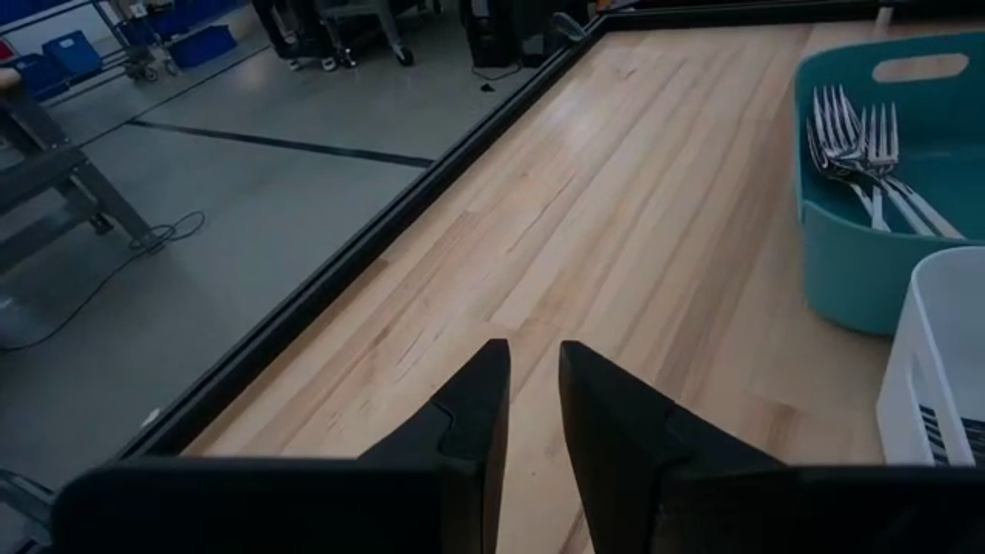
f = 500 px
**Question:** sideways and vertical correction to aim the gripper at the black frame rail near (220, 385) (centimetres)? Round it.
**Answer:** left 20 cm; down 13 cm

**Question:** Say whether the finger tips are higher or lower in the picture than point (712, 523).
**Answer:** higher

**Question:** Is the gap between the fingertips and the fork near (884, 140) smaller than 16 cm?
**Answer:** no

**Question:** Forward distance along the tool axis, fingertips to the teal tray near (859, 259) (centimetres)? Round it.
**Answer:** 13 cm

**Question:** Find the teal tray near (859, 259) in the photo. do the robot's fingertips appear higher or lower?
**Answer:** lower

